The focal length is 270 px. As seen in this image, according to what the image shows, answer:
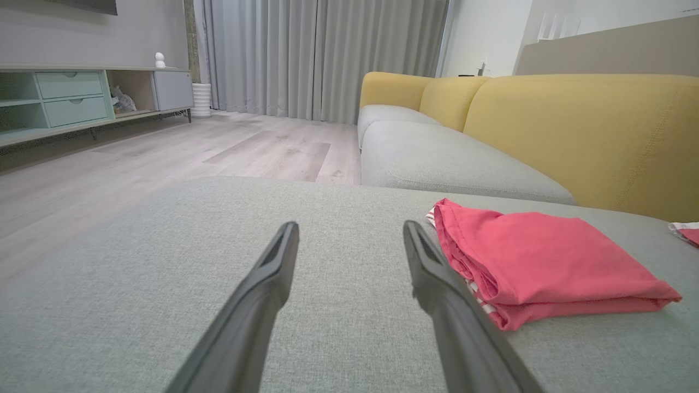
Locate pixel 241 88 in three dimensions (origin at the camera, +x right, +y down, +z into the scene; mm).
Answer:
(-1426, -1594, 3507)

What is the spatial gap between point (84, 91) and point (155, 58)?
1088 mm

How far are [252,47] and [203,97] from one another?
3.268ft

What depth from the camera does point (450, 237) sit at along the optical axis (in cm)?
28.8

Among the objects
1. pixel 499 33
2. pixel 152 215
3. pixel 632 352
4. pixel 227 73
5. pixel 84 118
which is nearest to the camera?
pixel 632 352

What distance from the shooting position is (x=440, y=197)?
1.539ft

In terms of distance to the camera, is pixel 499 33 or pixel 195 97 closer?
pixel 499 33

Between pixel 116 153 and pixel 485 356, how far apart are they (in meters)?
2.205

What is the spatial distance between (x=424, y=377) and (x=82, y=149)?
7.705ft

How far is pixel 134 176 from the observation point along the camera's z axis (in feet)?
4.431

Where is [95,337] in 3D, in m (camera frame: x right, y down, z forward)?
(-0.183, 0.094, 0.183)

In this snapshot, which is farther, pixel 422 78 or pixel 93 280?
pixel 422 78

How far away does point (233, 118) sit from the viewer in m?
3.120

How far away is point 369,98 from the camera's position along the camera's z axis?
276.3 centimetres

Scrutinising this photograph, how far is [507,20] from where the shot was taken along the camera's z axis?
1795 millimetres

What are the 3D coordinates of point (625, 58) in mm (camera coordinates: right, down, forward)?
(1067, -577, 957)

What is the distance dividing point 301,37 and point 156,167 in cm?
262.3

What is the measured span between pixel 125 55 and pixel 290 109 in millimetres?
1823

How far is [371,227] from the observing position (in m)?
0.337

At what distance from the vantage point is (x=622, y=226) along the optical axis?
43.2 centimetres

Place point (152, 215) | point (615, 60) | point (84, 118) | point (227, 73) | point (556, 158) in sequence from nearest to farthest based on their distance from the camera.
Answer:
point (152, 215)
point (556, 158)
point (615, 60)
point (84, 118)
point (227, 73)

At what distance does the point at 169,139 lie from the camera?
2.037 m

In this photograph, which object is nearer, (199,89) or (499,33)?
(499,33)
